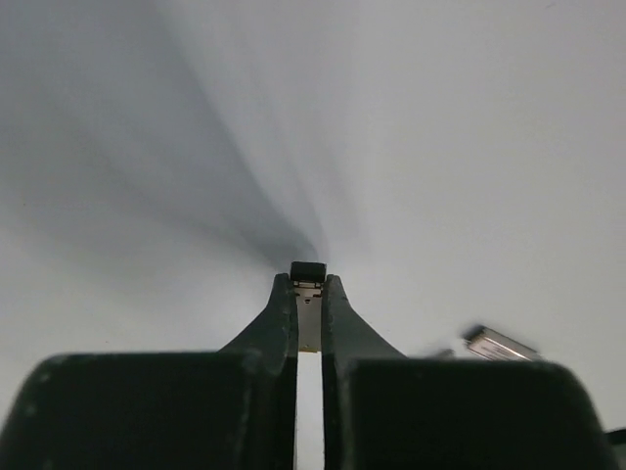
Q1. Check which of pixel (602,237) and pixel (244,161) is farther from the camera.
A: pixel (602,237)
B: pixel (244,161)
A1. A

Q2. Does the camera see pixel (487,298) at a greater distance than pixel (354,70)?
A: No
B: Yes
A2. B

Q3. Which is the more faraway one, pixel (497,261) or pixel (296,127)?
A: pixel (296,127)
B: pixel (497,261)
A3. B

